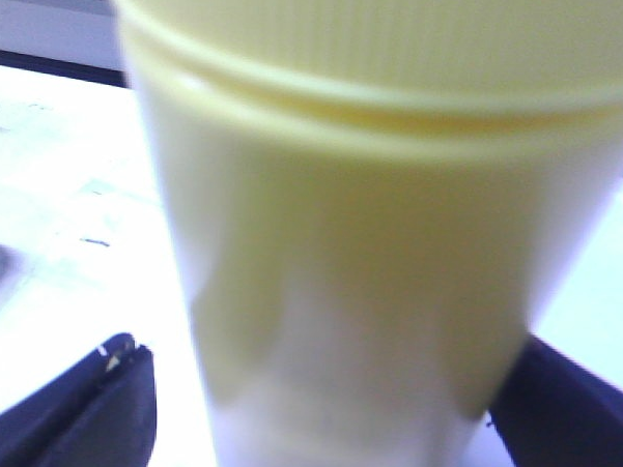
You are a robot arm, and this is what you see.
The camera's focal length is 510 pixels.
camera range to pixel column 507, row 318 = 3.8 inches
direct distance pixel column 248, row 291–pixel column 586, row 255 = 8.5 inches
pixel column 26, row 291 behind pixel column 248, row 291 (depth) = 4.8 inches
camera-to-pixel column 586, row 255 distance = 9.9 inches
